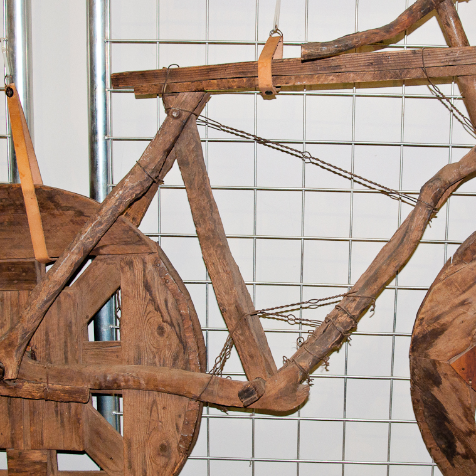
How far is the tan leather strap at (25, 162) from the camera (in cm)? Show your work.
Opposite edges: (12, 83), (46, 263)
Actual size ≈ 39.2 cm
Size in the image = √((46 - 12)² + (263 - 83)²) = 183 px
Focal length ≈ 580 px
Distance = focal length · actual size / size in the image = 580 · 39.2 / 183 = 124.2 cm
